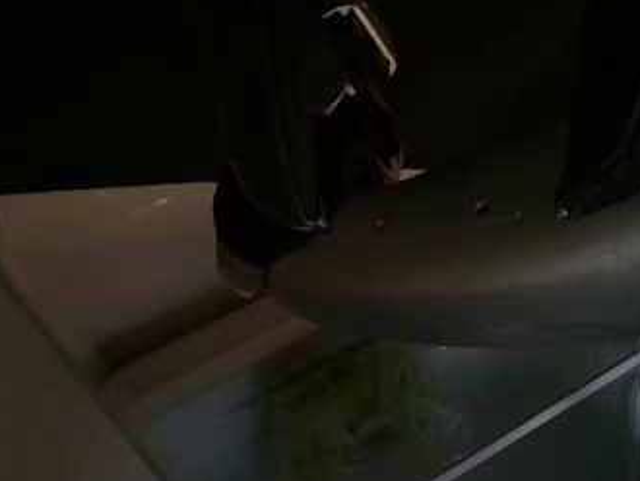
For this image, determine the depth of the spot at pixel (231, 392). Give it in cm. 62 centimetres
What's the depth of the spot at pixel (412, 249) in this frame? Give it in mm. 289 millimetres
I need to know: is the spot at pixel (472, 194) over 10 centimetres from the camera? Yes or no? Yes
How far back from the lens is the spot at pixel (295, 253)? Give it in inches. 13 inches
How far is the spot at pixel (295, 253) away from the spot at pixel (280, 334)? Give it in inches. 13 inches
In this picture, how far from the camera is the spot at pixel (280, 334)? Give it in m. 0.63 metres
